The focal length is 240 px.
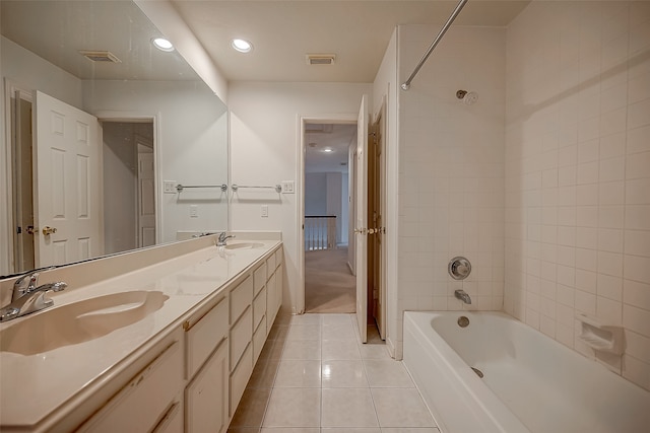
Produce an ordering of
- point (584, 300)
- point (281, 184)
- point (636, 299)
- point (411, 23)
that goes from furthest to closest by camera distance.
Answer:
point (281, 184), point (411, 23), point (584, 300), point (636, 299)

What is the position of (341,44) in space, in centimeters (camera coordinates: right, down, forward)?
(13, -136, 193)

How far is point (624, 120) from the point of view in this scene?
41.4 inches

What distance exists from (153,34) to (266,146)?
47.9 inches

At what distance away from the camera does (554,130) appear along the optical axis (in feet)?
4.47

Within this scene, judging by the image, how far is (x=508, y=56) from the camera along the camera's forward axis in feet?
5.59

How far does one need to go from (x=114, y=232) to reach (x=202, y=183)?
1000mm

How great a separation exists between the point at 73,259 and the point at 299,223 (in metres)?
1.73

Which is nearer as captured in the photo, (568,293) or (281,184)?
(568,293)

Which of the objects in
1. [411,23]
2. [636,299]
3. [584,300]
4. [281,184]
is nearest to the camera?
[636,299]

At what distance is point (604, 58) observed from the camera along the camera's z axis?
44.2 inches

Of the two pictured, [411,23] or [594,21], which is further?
[411,23]

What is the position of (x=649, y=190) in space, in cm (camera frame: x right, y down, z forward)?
(129, -11, 97)

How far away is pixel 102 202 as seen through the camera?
1.07 meters

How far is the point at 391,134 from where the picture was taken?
1846 mm

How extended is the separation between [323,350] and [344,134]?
348cm

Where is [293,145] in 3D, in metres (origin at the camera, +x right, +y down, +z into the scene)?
(-0.33, -0.73, 2.51)

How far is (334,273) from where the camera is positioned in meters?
4.23

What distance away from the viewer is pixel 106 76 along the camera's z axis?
1070 mm

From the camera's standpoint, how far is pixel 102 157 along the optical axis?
1056mm

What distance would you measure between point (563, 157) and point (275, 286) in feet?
7.03

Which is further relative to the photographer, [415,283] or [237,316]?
[415,283]

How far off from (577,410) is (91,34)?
2.71 metres
